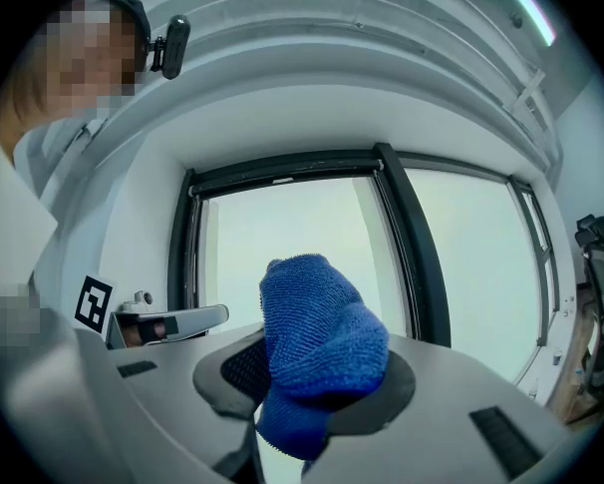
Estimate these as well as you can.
Let me know the depth of the spot at (381, 244). Round it. -> around 23 inches
From the camera, how far is the spot at (243, 313)? Round it. -> around 21 inches
Farther one, the spot at (328, 123) or the spot at (340, 141)? -> the spot at (340, 141)
Kindly provide the distance between the spot at (381, 244) and the spot at (405, 122). Round it. -> around 21 inches
Please report the distance between the lens and the spot at (211, 211). Round it. -> around 25 inches
depth from camera for the spot at (262, 170)
Round it. -> around 22 inches
